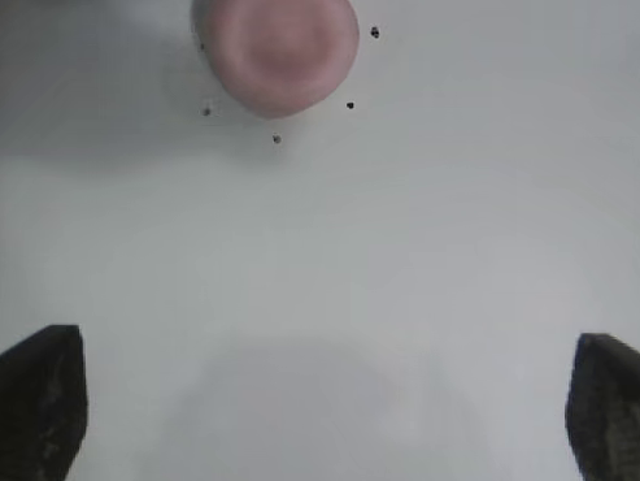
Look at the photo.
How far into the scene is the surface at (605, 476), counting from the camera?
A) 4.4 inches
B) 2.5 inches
A
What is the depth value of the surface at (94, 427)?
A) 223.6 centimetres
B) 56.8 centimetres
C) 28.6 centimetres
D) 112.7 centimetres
C
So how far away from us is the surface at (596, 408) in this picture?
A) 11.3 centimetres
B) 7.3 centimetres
A
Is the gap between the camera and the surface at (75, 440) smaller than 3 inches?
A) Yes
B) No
B
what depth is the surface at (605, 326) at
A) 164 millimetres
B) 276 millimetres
B
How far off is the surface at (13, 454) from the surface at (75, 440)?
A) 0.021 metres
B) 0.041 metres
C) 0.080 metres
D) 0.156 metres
A
